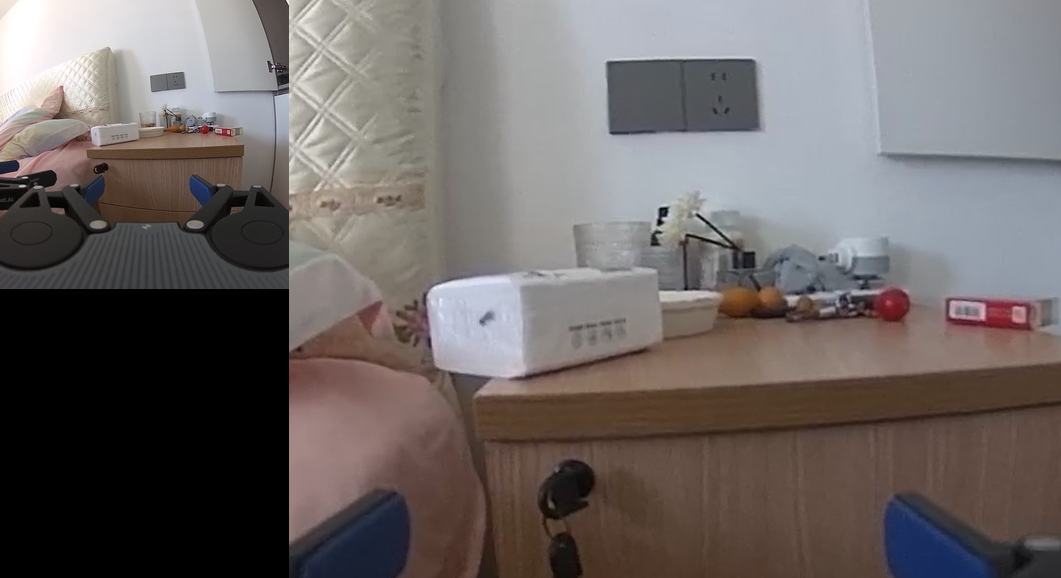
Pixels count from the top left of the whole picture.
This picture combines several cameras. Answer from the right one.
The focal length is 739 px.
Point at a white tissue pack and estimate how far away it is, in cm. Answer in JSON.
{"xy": [547, 322], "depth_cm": 43.5}
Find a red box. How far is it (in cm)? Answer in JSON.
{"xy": [1000, 312], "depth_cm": 54.8}
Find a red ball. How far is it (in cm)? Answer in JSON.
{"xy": [892, 304], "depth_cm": 63.1}
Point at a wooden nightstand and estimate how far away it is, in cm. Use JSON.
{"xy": [801, 382], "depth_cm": 39.0}
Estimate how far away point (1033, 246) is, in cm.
87.3
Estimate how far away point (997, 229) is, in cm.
86.7
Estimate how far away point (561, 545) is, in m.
0.38
